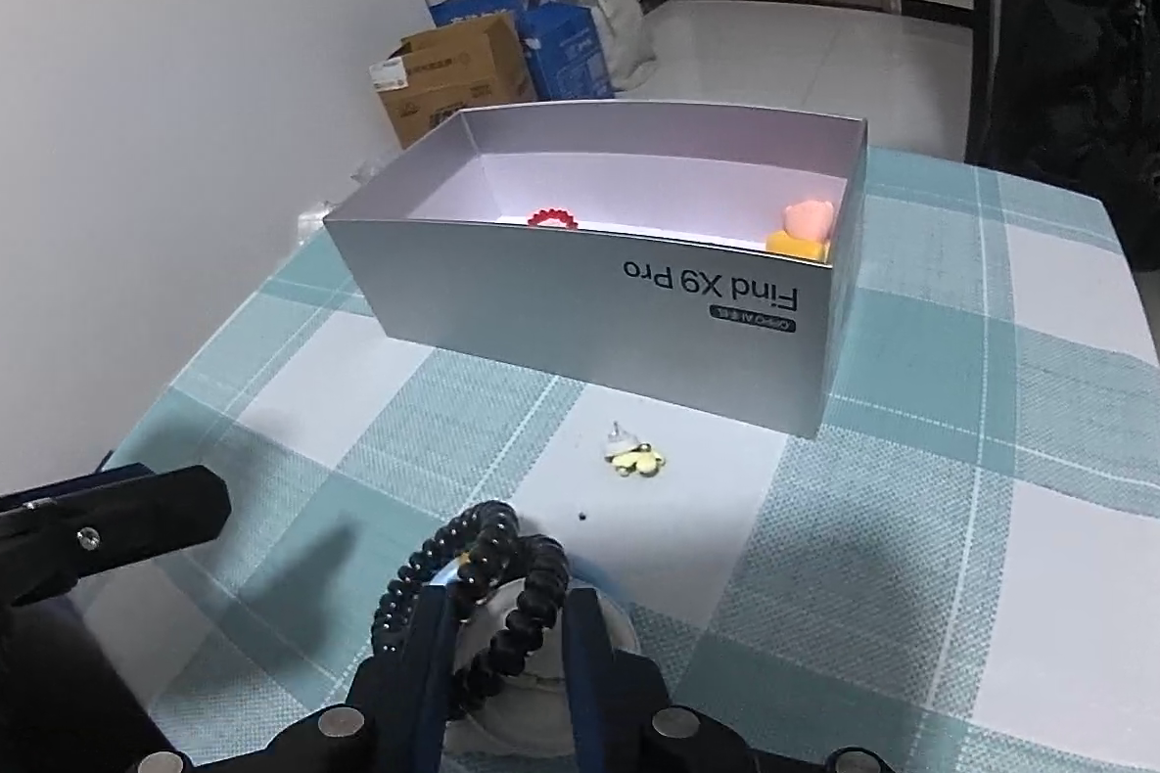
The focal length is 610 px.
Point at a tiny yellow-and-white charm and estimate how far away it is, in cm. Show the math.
Position in the image: (634, 458)
Edge pixels: (605, 444), (659, 472)
Span in the image = √((659 − 605)² + (472 − 444)²) = 61 px
Physical span ≈ 1.9 cm
Distance = focal length × physical span / span in the image = 610 × 1.9 / 61 = 19.0 cm
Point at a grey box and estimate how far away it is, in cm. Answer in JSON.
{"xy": [593, 289], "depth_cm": 16.7}
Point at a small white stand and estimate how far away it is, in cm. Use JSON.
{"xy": [544, 714], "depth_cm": 11.8}
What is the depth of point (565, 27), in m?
1.089
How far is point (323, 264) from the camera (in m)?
0.319
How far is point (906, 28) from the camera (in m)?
1.340
